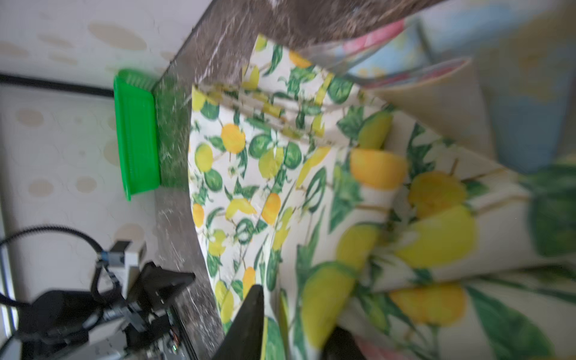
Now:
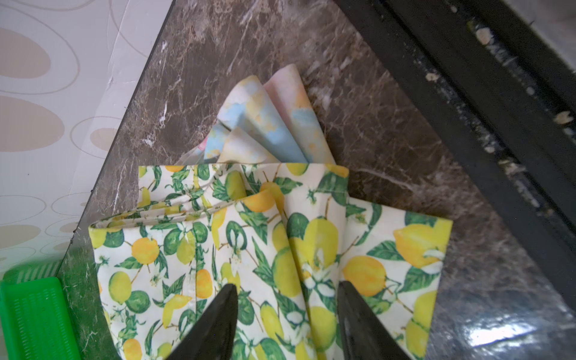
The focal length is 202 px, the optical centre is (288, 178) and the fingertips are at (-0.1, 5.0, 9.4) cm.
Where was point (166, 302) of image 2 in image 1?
[234, 198]
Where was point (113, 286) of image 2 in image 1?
[199, 154]
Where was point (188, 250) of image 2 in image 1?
[271, 165]
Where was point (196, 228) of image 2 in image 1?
[290, 149]
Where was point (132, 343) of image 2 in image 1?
[199, 209]
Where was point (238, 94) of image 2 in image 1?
out of view
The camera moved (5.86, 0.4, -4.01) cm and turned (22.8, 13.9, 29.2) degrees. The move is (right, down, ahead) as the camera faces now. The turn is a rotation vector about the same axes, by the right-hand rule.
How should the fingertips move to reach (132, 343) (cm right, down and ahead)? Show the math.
In image 1: (199, 209)
Lens distortion: small, but non-square pixels can throw off triangulation
Depth ≈ 17.3 cm
Right of the camera ≈ -13.4 cm
Down from the camera ≈ 13.3 cm
Offset = (right, down, depth) − fingertips = (-13.4, 13.3, 17.3) − (-0.1, 5.0, 9.4) = (-13.3, 8.3, 7.9) cm
Between the fingers? no
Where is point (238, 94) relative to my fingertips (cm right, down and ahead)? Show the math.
In image 1: out of view, so can't triangulate
Depth ≈ 13.1 cm
Right of the camera ≈ -3.2 cm
Down from the camera ≈ -5.1 cm
Offset = (right, down, depth) − fingertips = (-3.2, -5.1, 13.1) − (-0.1, 5.0, 9.4) = (-3.1, -10.1, 3.7) cm
Between the fingers? no
